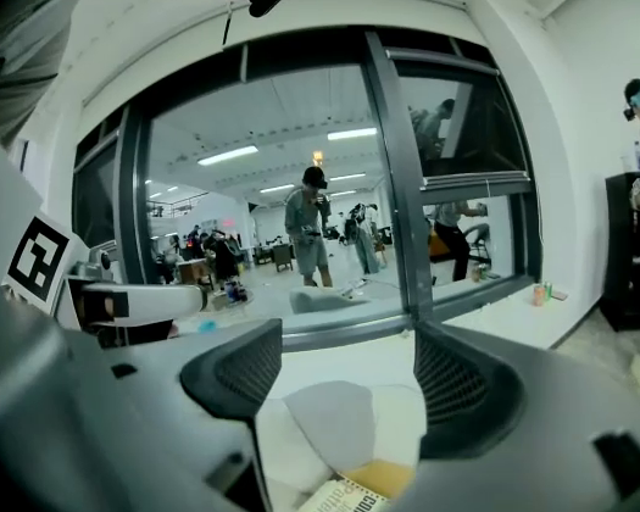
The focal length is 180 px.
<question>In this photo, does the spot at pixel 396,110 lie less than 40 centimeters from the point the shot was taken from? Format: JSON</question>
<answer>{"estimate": false}</answer>
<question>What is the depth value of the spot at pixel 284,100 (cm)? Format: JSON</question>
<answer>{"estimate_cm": 216.5}</answer>
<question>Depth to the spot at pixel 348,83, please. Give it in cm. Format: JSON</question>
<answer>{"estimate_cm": 190.3}</answer>
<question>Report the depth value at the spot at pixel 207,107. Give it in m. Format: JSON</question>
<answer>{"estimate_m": 1.955}</answer>
